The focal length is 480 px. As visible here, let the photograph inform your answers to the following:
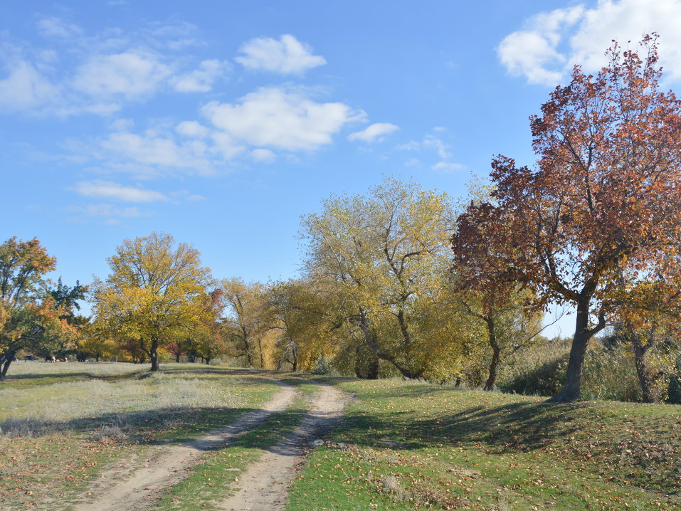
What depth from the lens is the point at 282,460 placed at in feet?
42.5

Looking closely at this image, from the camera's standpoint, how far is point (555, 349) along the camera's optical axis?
3179cm

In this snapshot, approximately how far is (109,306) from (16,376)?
464 inches

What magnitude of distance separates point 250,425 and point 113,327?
31829 millimetres

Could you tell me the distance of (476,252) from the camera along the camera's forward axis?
16887 mm

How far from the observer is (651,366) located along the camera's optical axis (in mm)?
20325

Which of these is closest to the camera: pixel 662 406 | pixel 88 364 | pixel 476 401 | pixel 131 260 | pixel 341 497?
pixel 341 497

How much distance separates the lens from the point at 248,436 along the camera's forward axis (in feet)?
50.5

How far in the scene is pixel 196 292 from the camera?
155 feet

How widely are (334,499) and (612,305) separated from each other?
9878 mm

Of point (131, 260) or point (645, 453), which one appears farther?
point (131, 260)

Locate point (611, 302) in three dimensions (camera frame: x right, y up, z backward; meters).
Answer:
(7.96, -1.37, -14.17)

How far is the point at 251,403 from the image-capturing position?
2297 cm

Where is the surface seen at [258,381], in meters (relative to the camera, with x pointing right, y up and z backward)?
(-5.83, -8.95, -34.52)

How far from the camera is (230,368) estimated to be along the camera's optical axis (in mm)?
49748

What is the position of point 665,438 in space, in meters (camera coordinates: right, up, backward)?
(8.19, -4.60, -12.21)

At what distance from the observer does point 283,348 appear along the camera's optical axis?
170ft

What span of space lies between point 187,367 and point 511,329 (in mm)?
34709

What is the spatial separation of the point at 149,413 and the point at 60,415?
326 cm

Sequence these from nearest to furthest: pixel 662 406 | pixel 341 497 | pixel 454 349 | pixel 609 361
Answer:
pixel 341 497 → pixel 662 406 → pixel 609 361 → pixel 454 349

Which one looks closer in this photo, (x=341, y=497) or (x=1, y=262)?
(x=341, y=497)

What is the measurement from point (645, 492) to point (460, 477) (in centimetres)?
383

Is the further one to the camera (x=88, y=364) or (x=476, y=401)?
(x=88, y=364)
